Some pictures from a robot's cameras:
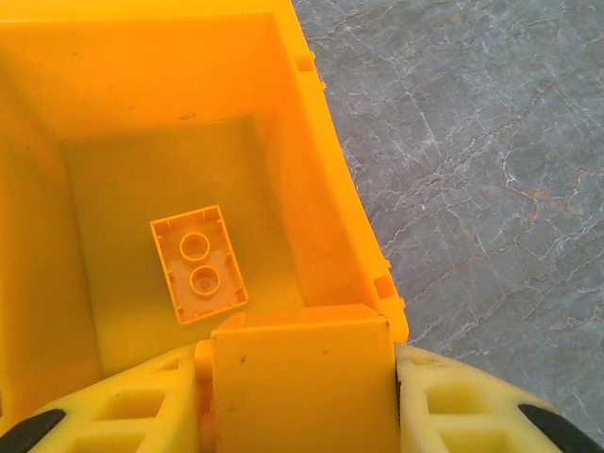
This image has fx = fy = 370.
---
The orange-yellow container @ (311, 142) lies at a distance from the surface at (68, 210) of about 0.115 meters.
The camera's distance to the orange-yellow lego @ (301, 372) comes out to 0.079 meters.
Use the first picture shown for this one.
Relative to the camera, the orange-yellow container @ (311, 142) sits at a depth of 0.137 meters.
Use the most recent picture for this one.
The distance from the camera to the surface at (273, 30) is 0.149 meters.
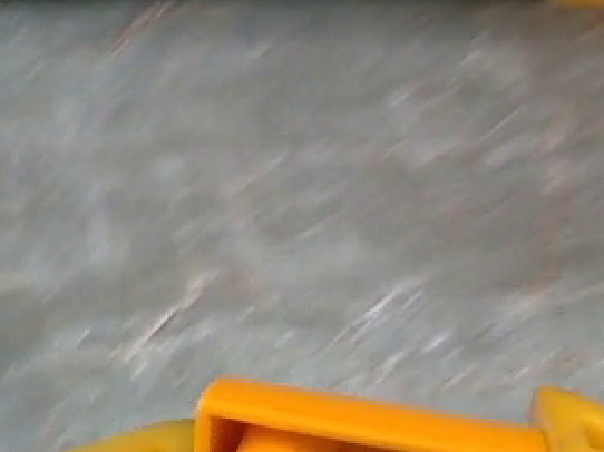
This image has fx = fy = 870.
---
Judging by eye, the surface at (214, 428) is 0.084 meters from the camera.
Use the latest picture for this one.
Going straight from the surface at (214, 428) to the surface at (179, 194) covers 0.128 meters.
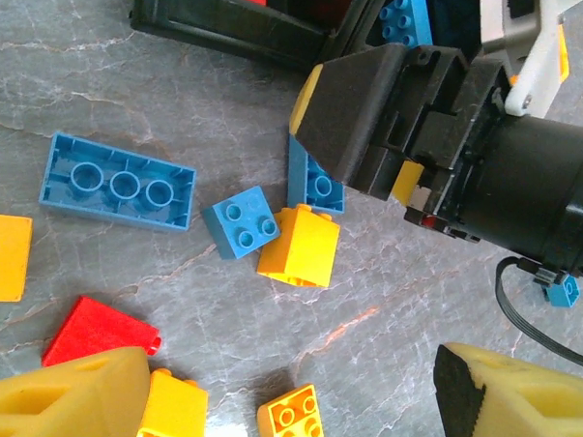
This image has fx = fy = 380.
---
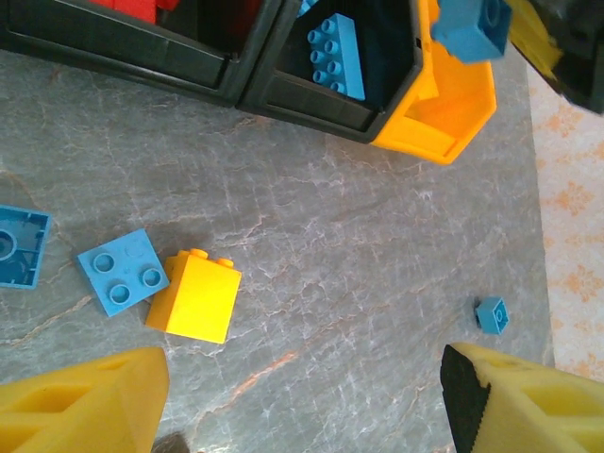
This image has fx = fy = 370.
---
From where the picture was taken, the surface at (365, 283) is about 0.312 meters away.
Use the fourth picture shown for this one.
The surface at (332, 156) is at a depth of 0.302 meters.
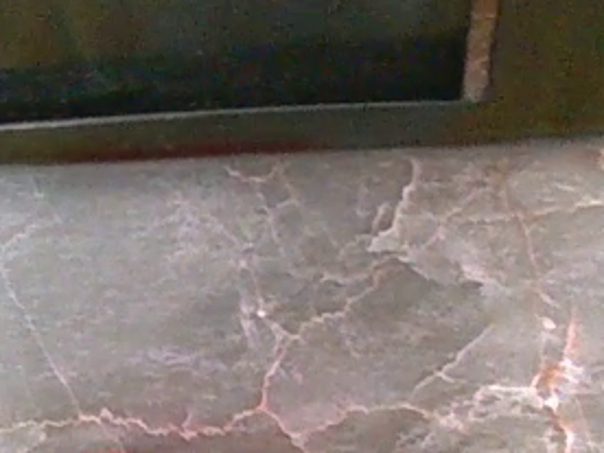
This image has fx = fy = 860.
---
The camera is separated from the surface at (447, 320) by 0.099 meters.
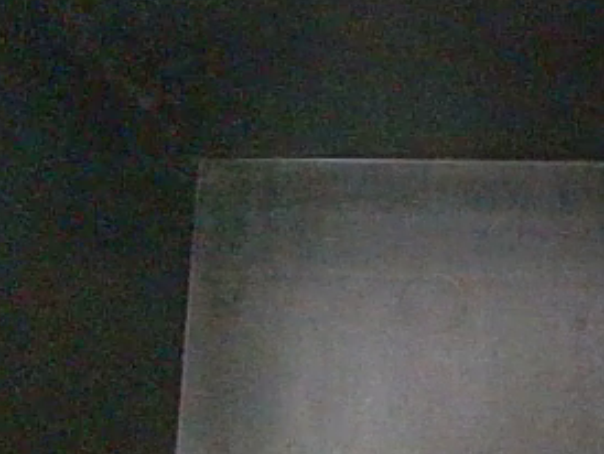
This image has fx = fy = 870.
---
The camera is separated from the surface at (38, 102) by 0.129 meters.
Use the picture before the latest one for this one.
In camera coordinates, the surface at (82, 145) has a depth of 0.069 meters.
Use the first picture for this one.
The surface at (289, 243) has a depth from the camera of 0.193 meters.
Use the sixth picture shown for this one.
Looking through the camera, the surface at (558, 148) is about 0.163 meters away.
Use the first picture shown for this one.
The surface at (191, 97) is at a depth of 0.180 meters.
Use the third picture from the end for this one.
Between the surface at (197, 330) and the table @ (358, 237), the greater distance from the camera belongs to the table @ (358, 237).
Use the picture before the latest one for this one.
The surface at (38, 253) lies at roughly 0.102 meters from the camera.
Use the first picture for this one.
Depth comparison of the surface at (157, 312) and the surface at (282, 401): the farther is the surface at (157, 312).
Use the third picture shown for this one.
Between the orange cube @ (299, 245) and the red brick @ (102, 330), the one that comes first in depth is the red brick.
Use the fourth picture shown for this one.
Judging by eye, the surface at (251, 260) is 0.243 meters from the camera.
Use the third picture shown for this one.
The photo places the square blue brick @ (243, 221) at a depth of 0.208 meters.
